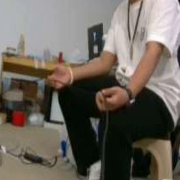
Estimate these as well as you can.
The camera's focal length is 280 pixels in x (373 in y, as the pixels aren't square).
Point (130, 125) is how far from the camera? In meters, please. No need to be exact. Digits only. 1.3
Say how far point (135, 65) is from point (22, 31). In meters, please. No need to be exact. Digits only. 4.0
How far apart are point (148, 117) and point (130, 125) in real space, point to point? In meters, please. No need to be exact. Digits only. 0.1
Could you work out the distance between point (23, 47) and point (71, 172)? In meters, please. No need to be exact. Digits only. 2.4
How far does the camera sit from point (123, 154)? In meters, please. No need to be exact. Digits only. 1.2
What's the distance to point (71, 172) from the camera position? In meters, please. No need to be exact. Digits only. 2.4
